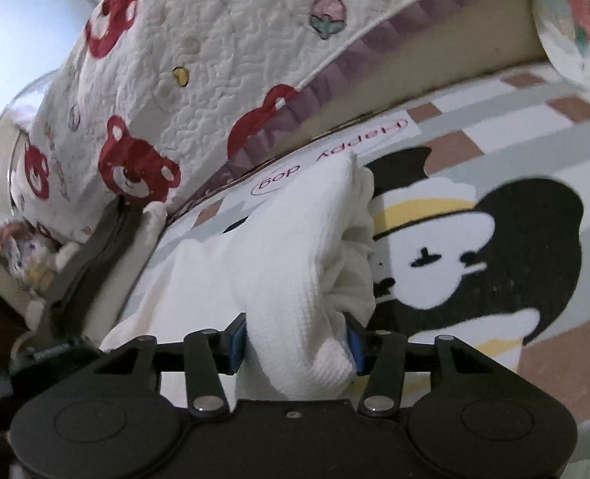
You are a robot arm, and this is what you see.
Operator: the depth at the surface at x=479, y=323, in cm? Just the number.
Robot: 14.0
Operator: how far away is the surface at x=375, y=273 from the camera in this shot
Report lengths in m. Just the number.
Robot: 0.217
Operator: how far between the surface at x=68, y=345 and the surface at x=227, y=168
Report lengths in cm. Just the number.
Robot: 46.5
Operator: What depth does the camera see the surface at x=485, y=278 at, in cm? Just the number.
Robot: 15.8
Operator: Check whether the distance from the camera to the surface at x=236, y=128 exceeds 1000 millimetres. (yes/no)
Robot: no
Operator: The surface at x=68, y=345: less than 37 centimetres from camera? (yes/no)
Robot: yes
